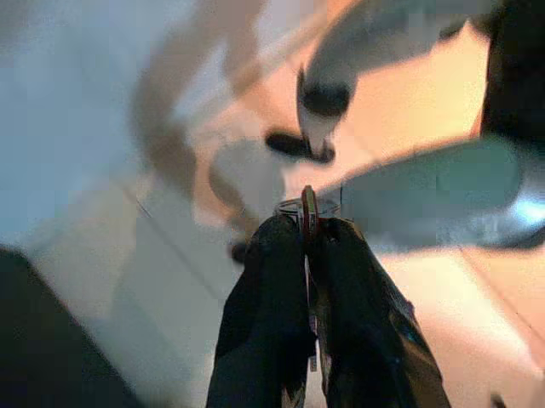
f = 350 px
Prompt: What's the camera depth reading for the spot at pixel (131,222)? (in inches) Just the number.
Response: 32.2

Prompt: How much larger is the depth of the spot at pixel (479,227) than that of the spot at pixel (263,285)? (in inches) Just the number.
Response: 7.3

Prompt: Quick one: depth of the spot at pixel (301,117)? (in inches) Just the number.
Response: 24.0

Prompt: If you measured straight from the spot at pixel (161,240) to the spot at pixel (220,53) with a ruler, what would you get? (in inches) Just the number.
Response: 18.0

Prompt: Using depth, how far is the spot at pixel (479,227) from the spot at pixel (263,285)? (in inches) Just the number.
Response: 9.5

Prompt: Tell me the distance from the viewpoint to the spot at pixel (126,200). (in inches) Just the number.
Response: 32.1

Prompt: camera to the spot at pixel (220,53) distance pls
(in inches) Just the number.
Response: 31.3

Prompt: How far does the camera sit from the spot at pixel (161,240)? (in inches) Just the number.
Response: 32.4

